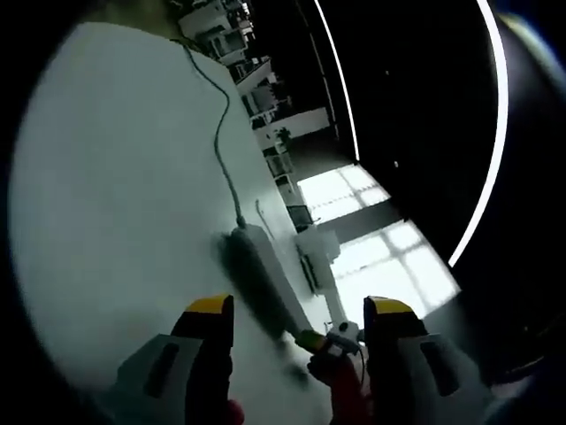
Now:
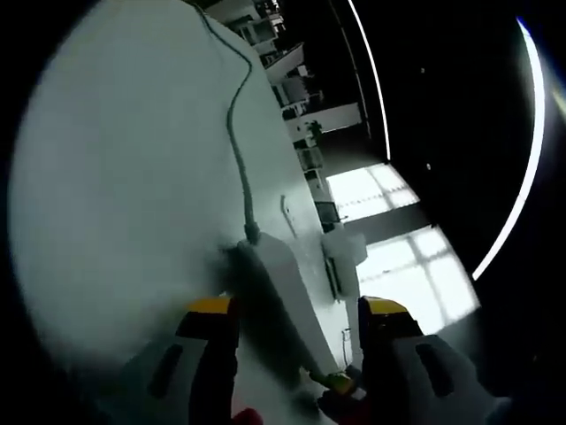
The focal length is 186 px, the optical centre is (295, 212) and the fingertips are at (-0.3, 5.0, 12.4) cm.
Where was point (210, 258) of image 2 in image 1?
[204, 248]
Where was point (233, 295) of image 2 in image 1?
[228, 280]
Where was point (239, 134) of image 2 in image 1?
[224, 157]
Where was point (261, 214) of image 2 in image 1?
[244, 212]
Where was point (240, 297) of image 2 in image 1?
[235, 280]
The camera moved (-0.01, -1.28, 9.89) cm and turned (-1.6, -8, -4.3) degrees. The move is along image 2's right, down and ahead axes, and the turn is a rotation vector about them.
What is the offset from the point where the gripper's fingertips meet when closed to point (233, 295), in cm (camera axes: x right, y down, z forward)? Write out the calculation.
Match in image 1: (228, 280)
Lens distortion: too large to triangulate
Depth by eye: about 14.8 cm
Right of the camera: about -5.6 cm
Down from the camera: about 7.4 cm
From the fingertips = (right, down, depth) - fingertips = (-5.6, 7.4, 14.8) - (-0.3, 5.0, 12.4) = (-5.3, 2.4, 2.4) cm
Between the fingers? no
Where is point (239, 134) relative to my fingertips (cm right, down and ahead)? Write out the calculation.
Match in image 1: (224, 157)
Lens distortion: too large to triangulate
Depth by eye: about 25.4 cm
Right of the camera: about -8.6 cm
Down from the camera: about -11.8 cm
From the fingertips = (right, down, depth) - fingertips = (-8.6, -11.8, 25.4) - (-0.3, 5.0, 12.4) = (-8.3, -16.8, 13.0) cm
Between the fingers? no
